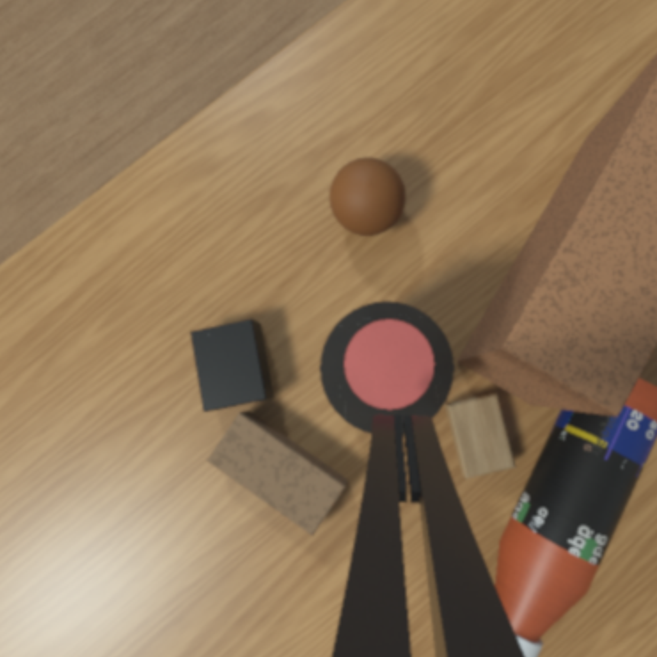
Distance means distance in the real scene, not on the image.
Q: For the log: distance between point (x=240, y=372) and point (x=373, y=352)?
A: 5 inches.
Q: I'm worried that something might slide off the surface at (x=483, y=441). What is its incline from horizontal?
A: 0°.
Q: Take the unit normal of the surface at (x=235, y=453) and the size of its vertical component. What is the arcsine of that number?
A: 90°.
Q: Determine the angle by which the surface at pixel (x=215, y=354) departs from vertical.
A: 90°.
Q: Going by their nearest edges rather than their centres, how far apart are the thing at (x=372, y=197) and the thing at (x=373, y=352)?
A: 2 inches.
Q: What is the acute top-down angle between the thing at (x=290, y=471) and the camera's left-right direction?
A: 34°.
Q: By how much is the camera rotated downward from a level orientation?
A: 82°.
